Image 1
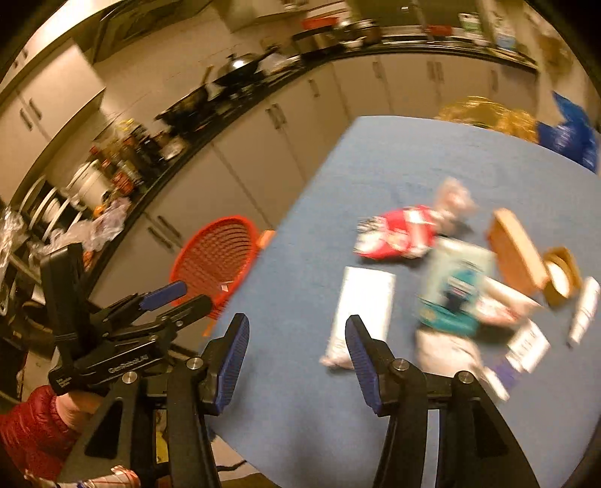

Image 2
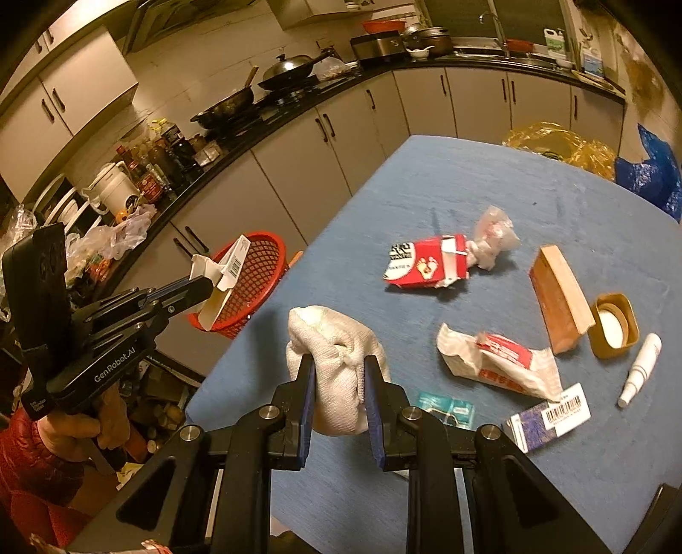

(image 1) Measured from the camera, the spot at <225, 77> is 0.97 m away.
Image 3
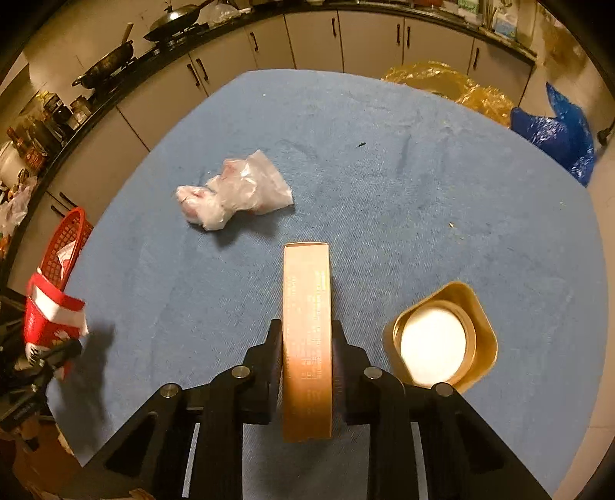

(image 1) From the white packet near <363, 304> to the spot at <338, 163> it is 0.29 m.
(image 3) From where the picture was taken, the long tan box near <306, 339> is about 0.11 m away.
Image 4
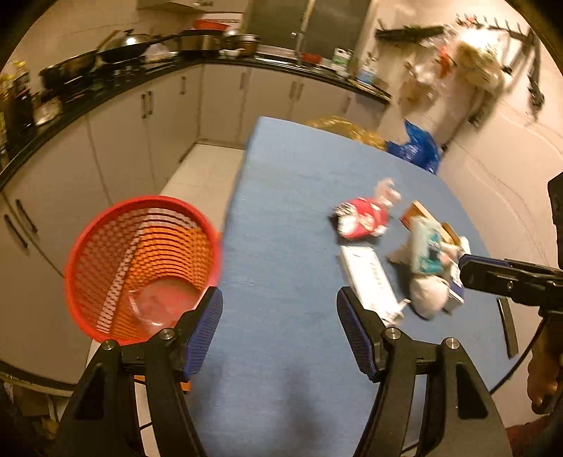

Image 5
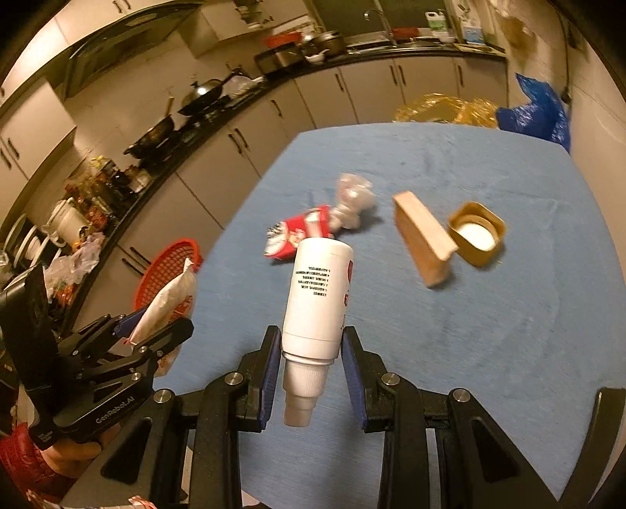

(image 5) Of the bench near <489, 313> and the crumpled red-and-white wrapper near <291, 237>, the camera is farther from the crumpled red-and-white wrapper.
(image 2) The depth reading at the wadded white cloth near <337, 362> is 0.12 m.
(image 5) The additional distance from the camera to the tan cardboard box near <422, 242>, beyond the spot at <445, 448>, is 0.18 m.
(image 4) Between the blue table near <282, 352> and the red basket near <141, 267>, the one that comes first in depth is the blue table.
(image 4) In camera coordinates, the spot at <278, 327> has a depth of 0.20 m.
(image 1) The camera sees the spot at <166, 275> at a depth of 0.82 m.
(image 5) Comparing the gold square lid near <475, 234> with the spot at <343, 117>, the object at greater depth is the spot at <343, 117>.
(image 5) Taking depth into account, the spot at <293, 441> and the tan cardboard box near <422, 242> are 0.24 m apart.
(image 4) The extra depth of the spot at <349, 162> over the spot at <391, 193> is 0.15 m.
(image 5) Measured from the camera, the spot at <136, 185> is 0.77 m away.
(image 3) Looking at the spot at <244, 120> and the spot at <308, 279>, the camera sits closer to the spot at <308, 279>.
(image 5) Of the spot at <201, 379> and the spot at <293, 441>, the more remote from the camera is the spot at <201, 379>.
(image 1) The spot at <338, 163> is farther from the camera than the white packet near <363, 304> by 0.18 m.
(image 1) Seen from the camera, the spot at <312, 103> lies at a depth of 1.19 m.
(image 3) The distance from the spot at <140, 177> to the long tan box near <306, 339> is 0.32 m.
